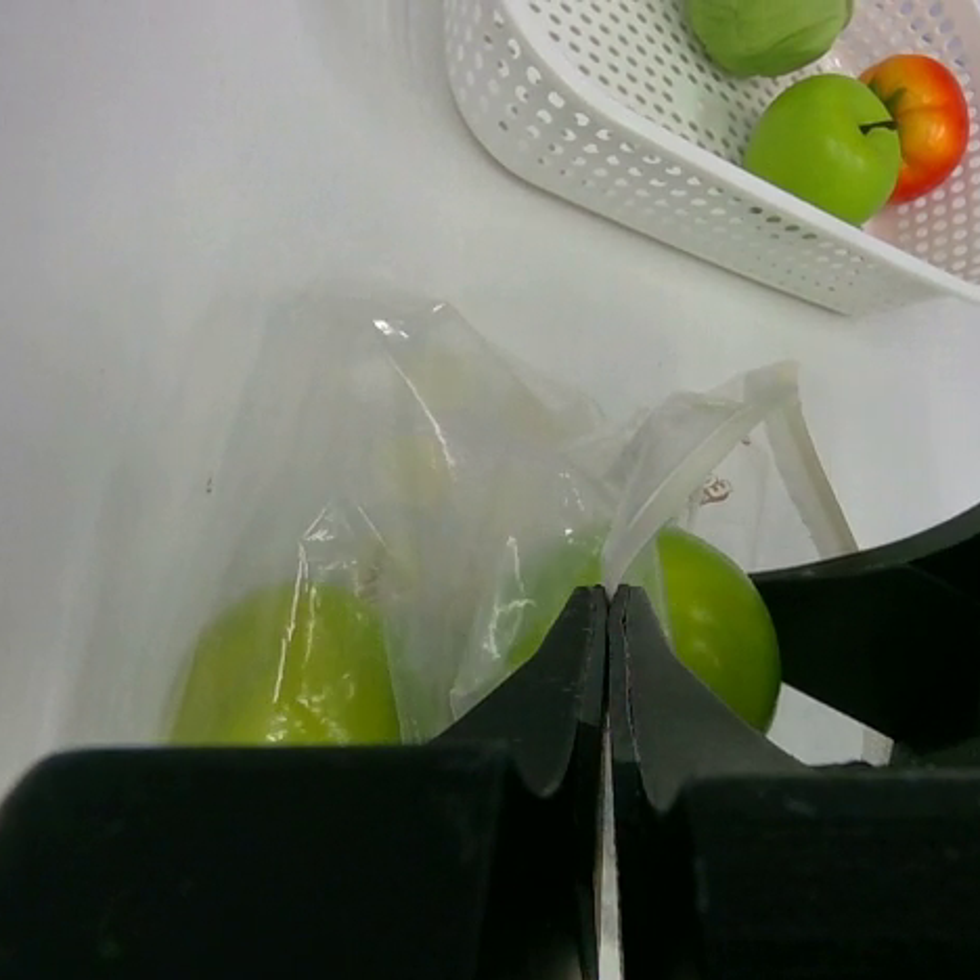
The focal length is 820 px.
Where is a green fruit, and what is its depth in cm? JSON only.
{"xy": [828, 141], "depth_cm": 41.2}
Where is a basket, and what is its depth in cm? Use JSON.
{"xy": [595, 99], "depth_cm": 29.5}
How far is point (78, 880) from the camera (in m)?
0.031
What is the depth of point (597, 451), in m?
0.367
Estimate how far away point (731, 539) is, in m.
0.393
